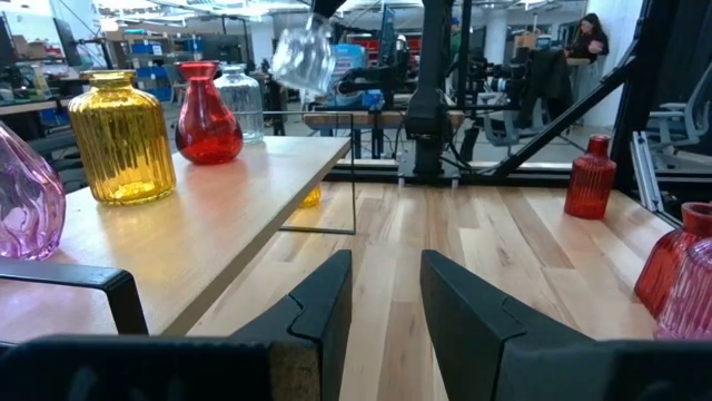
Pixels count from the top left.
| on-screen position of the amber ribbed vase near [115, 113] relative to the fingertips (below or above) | above |
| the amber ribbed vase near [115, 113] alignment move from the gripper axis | left by 17.9 cm, up by 3.0 cm |
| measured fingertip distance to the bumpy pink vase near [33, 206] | 19.6 cm |
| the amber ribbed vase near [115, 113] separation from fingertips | 23.9 cm |
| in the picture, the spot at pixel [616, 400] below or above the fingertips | below |
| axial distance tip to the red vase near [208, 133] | 26.9 cm |
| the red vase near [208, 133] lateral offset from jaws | left by 16.3 cm |
